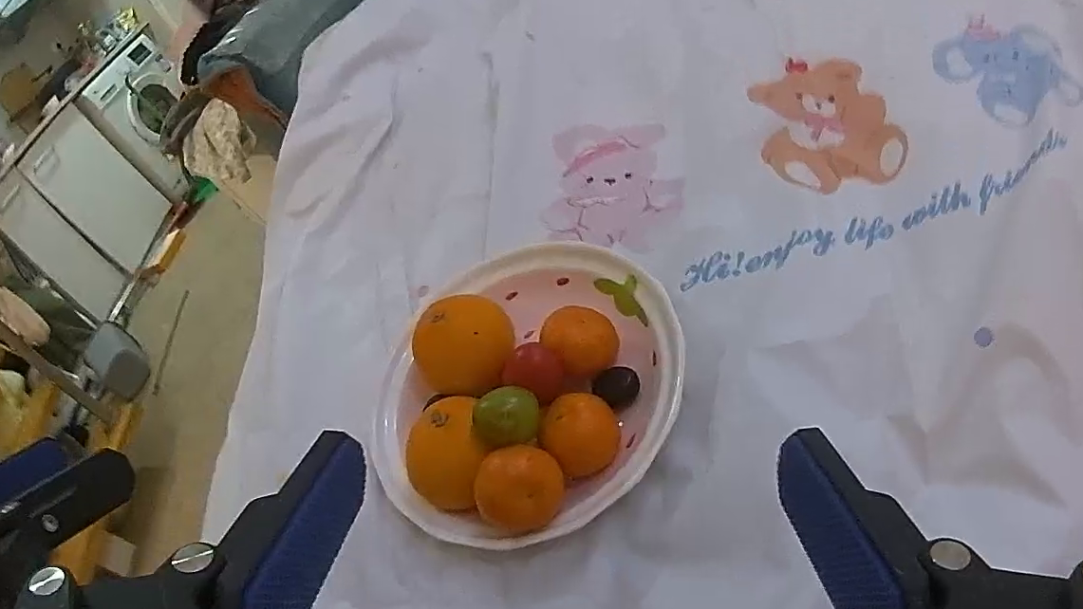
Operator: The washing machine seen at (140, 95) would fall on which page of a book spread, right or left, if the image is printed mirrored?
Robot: Right
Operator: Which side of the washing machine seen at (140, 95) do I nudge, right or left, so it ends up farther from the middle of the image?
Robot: Right
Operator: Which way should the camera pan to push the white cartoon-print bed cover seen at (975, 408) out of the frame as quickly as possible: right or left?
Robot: Left
